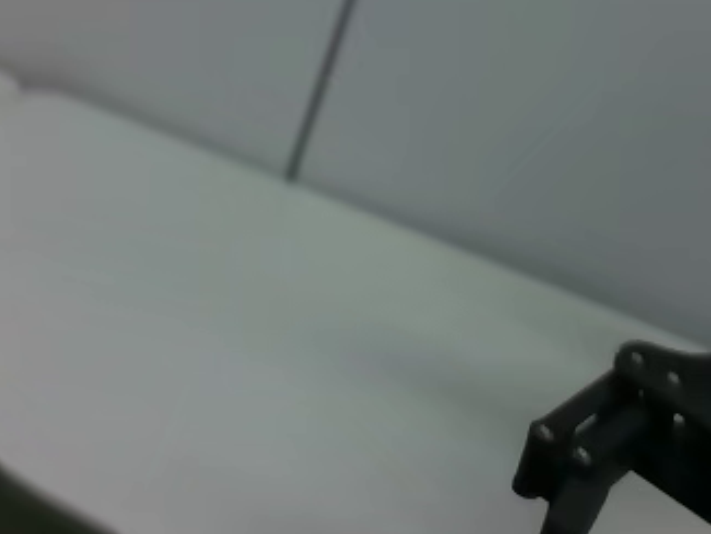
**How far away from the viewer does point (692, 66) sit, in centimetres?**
~78.5 centimetres

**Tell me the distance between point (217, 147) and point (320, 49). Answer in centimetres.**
~9.6 centimetres

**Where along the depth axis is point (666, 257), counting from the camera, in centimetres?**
~82.5 centimetres

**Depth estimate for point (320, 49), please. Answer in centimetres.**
~82.6 centimetres

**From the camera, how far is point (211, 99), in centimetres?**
~85.2 centimetres

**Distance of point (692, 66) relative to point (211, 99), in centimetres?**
~29.9 centimetres

